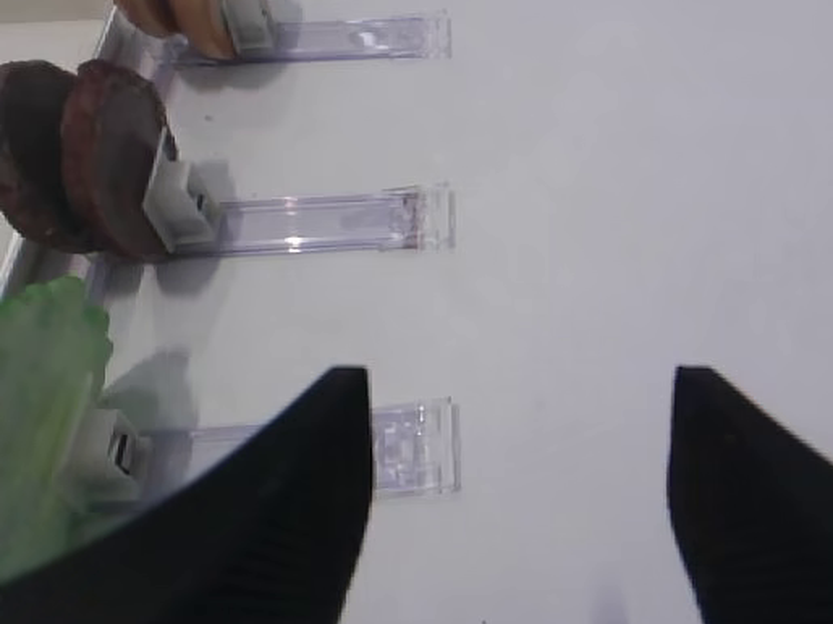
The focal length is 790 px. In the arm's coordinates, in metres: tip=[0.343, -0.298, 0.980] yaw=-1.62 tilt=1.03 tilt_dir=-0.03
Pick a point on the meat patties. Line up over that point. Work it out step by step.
Meat patties: pixel (88, 156)
Going straight down, the gripper lands: below the picture
Offset right in the picture ≈ -0.176 m
Offset up in the picture ≈ 0.173 m
Picture right, in the arm's axes = (cos(yaw), sin(yaw)) = (cos(-1.62), sin(-1.62)) = (-0.049, -0.999)
Picture up, in the arm's axes = (-sin(yaw), cos(yaw)) = (0.999, -0.049)
Move = offset right × picture right + offset up × picture up = -0.176 × (-0.049, -0.999) + 0.173 × (0.999, -0.049) = (0.181, 0.167) m
New position = tip + move = (0.343, -0.298) + (0.181, 0.167) = (0.524, -0.131) m
Length of the move = √(0.181² + 0.167²) = 0.246 m
Already lined up (within 0.02 m)? 0.246 ≥ 0.02, so no
